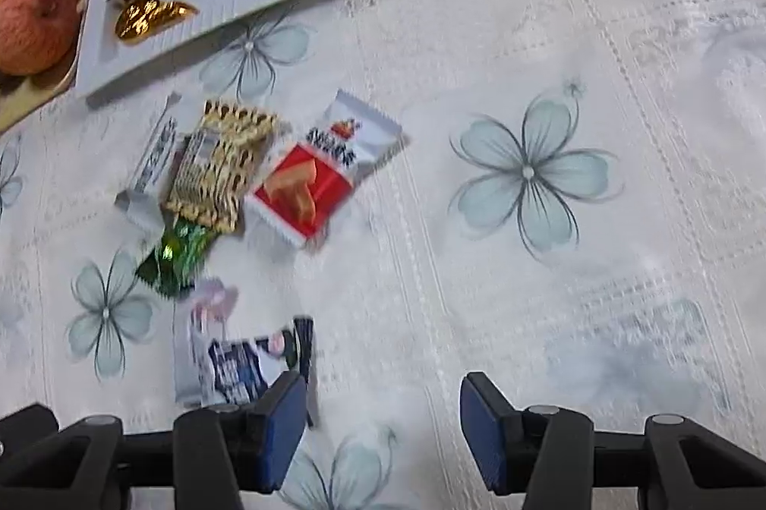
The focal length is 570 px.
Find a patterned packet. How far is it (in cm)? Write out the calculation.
Pixel: (349, 140)
Edge pixels: (274, 227), (374, 109)
Span in the image = sqrt((374 - 274)^2 + (227 - 109)^2) = 155 px
Actual span ≈ 7.9 cm
Depth = focal length * actual span / span in the image = 570 * 7.9 / 155 = 29.1 cm
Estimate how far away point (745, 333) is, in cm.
21.1
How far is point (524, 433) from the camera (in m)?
0.10
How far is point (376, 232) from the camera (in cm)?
27.5
